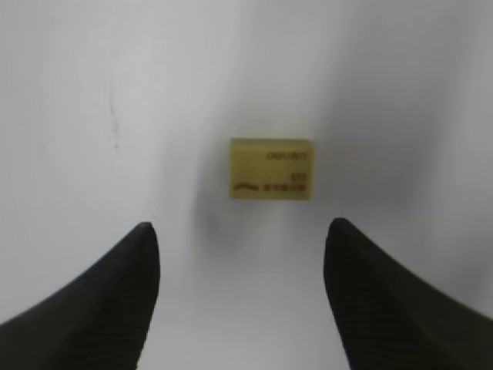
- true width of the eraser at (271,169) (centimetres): 3.0
